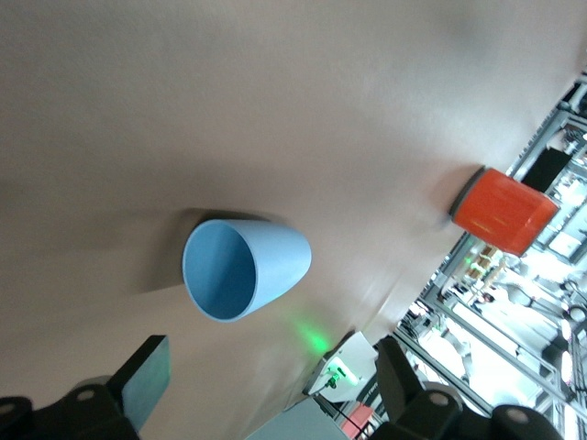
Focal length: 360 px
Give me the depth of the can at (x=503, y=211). Roughly 90.2 cm.
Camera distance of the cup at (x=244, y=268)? 33.3 cm or so.
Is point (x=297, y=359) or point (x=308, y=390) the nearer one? It's point (x=297, y=359).
